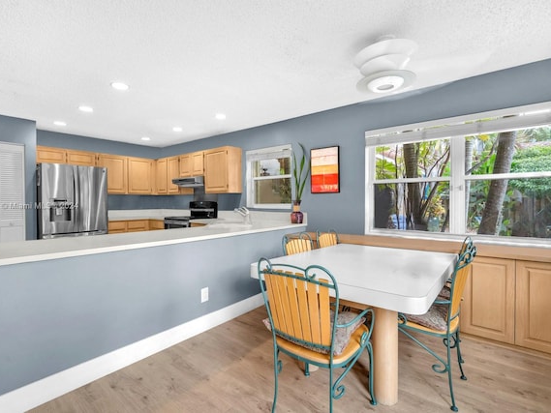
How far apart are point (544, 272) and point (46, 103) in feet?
16.6

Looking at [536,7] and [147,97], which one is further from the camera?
[147,97]

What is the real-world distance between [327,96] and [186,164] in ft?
10.3

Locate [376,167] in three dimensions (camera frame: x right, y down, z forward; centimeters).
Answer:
(122, -47, 357)

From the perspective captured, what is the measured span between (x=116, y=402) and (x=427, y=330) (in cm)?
188

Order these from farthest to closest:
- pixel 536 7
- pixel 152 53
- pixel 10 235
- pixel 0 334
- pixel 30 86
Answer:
1. pixel 10 235
2. pixel 30 86
3. pixel 152 53
4. pixel 536 7
5. pixel 0 334

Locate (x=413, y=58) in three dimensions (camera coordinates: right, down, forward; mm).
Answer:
(1121, -1207, 2395)

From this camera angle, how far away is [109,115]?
12.5 feet

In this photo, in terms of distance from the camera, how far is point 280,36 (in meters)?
2.03

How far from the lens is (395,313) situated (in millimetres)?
1709

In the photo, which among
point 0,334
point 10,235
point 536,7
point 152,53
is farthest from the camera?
point 10,235

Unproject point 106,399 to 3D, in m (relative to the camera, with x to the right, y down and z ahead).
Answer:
(-1.02, 1.17, 1.70)

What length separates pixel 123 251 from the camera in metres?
2.06

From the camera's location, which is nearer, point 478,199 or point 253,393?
point 253,393

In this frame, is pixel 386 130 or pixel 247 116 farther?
pixel 247 116

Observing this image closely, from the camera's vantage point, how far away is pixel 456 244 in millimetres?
2768

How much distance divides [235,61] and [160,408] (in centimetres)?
251

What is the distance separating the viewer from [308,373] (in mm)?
1993

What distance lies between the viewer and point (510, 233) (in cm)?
280

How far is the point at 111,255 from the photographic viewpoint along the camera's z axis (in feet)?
6.53

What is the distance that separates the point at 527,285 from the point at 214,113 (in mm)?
3641

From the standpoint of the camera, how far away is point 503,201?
9.34ft

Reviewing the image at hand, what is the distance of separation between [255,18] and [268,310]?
1.78m
